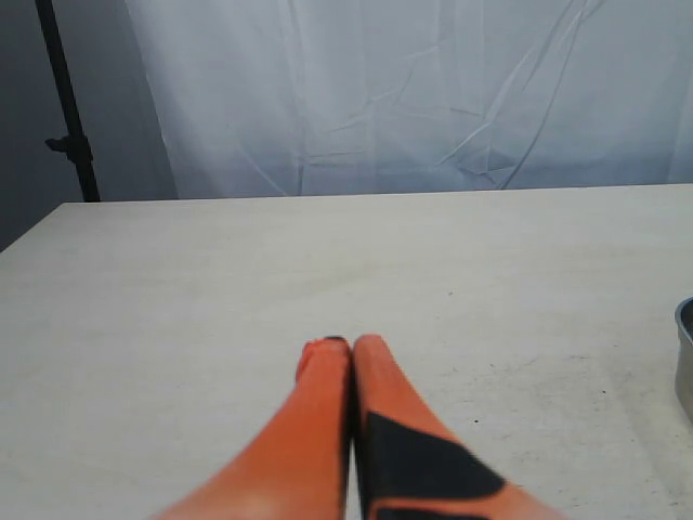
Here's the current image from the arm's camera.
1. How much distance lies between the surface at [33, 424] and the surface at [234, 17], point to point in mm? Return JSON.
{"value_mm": 492}
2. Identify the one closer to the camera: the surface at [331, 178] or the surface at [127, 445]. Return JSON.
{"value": "surface at [127, 445]"}
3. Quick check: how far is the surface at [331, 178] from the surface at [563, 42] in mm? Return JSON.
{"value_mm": 335}
